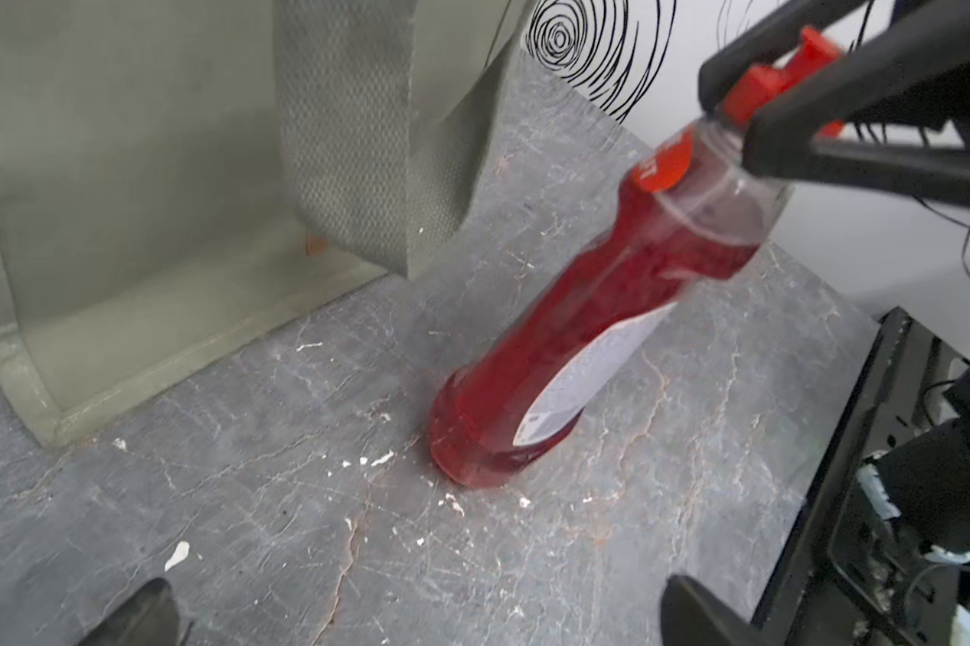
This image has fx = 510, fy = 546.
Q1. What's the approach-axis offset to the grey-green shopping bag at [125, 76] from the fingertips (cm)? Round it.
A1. 9

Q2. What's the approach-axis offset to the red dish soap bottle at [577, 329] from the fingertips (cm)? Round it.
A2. 10

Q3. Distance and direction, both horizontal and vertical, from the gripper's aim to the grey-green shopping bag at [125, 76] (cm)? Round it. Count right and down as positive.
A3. -8, -8

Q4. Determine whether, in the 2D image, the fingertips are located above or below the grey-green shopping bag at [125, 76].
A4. below

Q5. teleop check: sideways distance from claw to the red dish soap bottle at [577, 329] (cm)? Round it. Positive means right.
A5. 6

